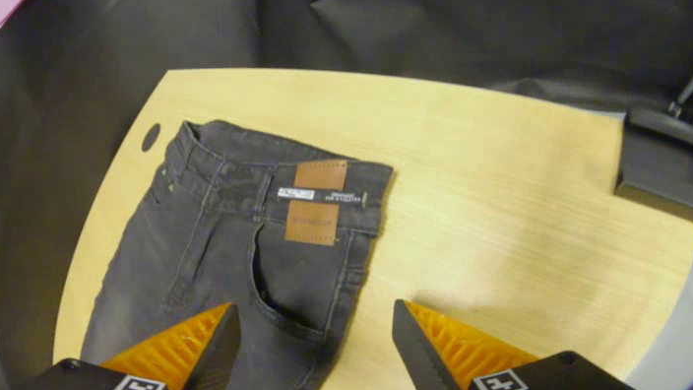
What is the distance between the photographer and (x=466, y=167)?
0.595 ft

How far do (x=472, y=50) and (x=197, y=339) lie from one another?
906mm

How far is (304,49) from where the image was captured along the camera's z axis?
74.8 cm

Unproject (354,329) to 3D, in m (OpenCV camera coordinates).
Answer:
(0.007, 0.092, 0.175)

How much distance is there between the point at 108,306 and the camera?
32.3 cm

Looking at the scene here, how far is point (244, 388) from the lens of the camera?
17.5 cm

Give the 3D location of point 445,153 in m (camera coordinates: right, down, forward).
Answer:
(0.063, -0.029, 0.191)

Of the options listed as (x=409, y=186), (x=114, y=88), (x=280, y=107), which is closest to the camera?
(x=409, y=186)

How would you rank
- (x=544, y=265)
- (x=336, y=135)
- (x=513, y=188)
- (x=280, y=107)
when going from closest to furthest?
(x=544, y=265), (x=513, y=188), (x=336, y=135), (x=280, y=107)

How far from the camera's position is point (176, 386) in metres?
0.067

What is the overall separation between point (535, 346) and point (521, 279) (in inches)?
1.73

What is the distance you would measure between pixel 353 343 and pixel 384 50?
84.0 cm

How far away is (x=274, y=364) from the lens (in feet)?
0.569

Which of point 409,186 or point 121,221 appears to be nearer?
point 409,186

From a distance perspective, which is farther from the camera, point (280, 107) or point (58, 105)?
point (58, 105)

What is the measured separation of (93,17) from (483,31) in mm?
891

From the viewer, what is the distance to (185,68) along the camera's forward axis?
55.6cm

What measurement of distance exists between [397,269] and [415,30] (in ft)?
2.571

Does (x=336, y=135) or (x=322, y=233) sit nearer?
(x=322, y=233)

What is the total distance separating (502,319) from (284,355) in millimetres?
131

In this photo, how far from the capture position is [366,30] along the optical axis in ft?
2.435

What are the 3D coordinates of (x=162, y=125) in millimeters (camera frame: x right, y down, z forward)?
(-292, -125, 430)

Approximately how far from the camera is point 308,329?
6.84 inches
